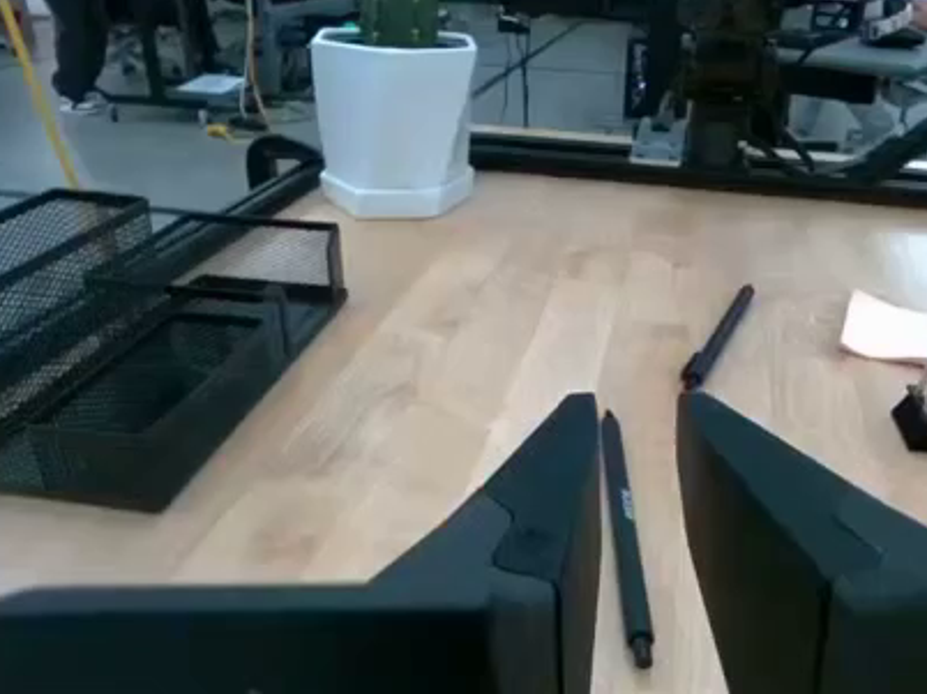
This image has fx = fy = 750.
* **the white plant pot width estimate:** 12 centimeters.
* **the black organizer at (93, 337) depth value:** 36 centimeters.
